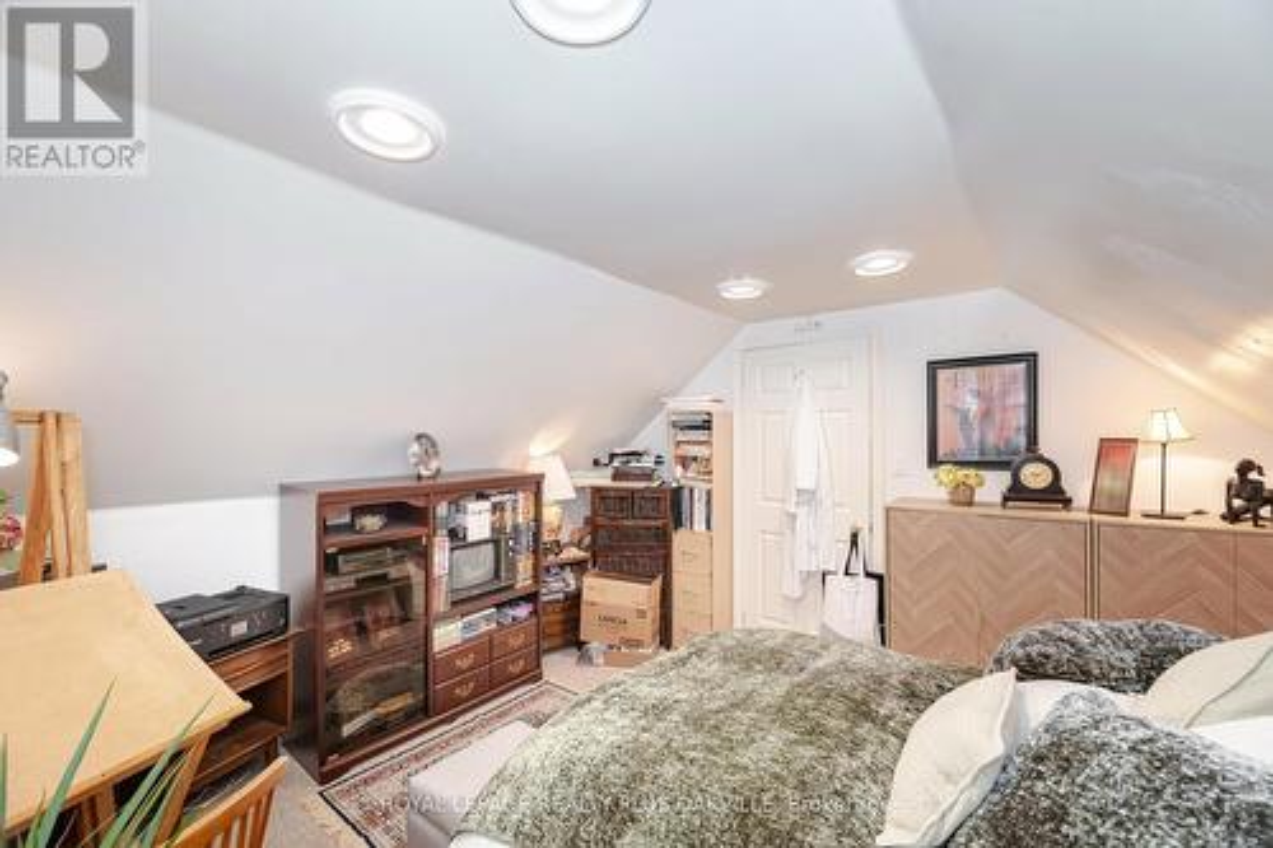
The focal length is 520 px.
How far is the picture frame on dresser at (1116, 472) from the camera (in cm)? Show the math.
Edge pixels: (1117, 437), (1109, 515)
True size ~ 39.1 cm
Size in the image = sqrt((1117 - 1109)**2 + (515 - 437)**2) = 78 px
Distance = focal length * true size / size in the image = 520 * 39.1 / 78 = 260.7 cm
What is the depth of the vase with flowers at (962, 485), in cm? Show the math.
Edge pixels: (933, 479), (984, 479)
True size ~ 28.0 cm
Size in the image = 984 - 933 = 51 px
Distance = focal length * true size / size in the image = 520 * 28.0 / 51 = 285.5 cm
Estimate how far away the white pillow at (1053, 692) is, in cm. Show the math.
Edge pixels: (1018, 712), (1139, 696)
True size ~ 26.8 cm
Size in the image = sqrt((1139 - 1018)**2 + (712 - 696)**2) = 122 px
Distance = focal length * true size / size in the image = 520 * 26.8 / 122 = 114.2 cm
